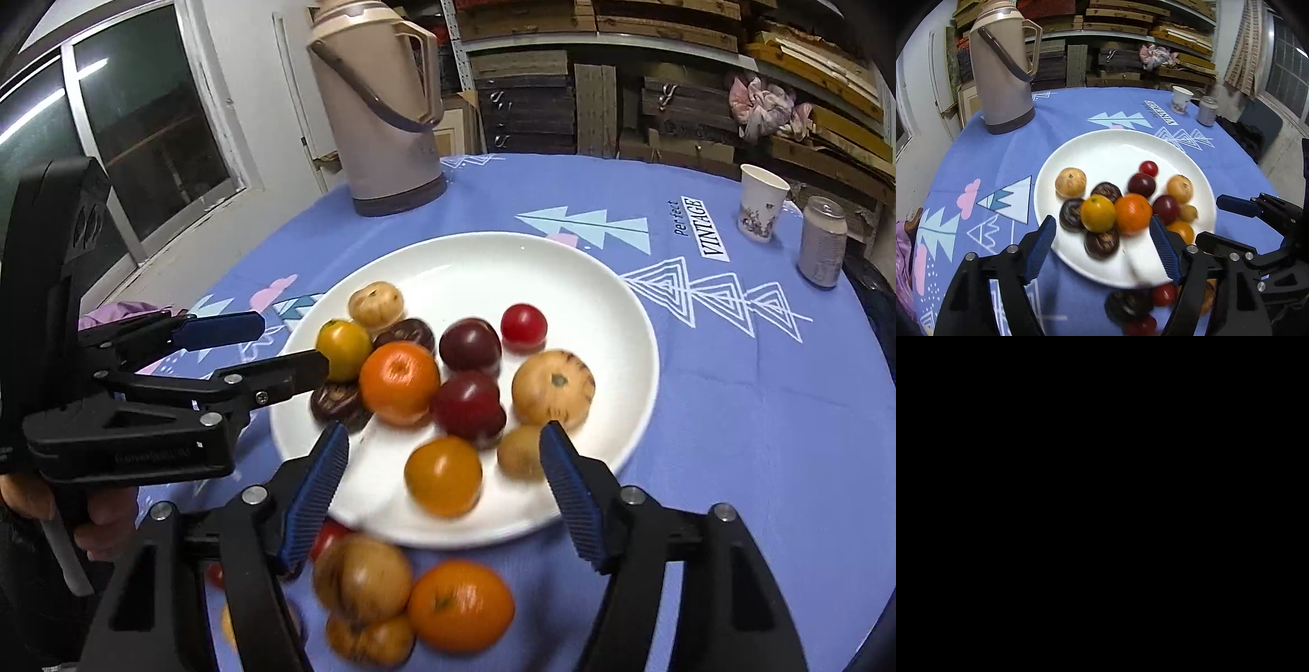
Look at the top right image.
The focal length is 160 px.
Measured across, the yellow-orange fruit at (1097, 213) comes to 3.6 cm.
Between the can at (1208, 111) and the orange at (1133, 211), the lens is nearest to the orange.
Looking through the camera, the yellow-orange fruit at (1097, 213) is about 14.9 cm away.
The depth of the blue tablecloth at (1061, 114) is 40.5 cm.
